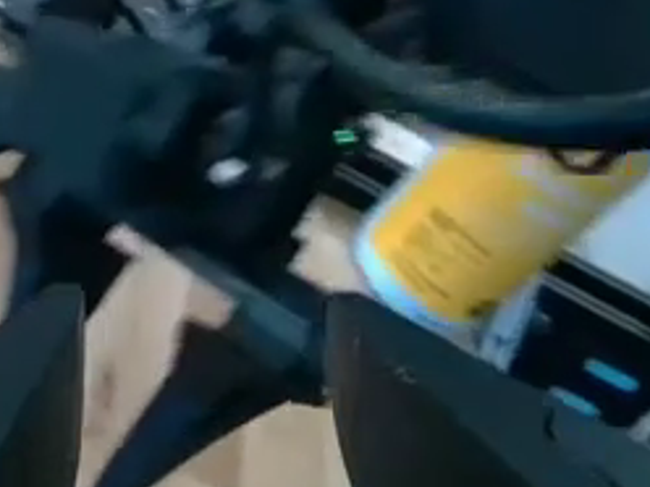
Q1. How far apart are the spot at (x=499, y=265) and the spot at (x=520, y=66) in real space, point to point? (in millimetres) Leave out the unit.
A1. 442

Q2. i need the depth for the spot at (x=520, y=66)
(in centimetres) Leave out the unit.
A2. 18.2

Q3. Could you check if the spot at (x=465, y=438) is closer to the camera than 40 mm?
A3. No

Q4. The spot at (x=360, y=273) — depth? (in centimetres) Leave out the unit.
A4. 65.4

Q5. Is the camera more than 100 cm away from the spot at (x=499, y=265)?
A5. No

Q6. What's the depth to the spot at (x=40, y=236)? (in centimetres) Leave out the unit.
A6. 25.6

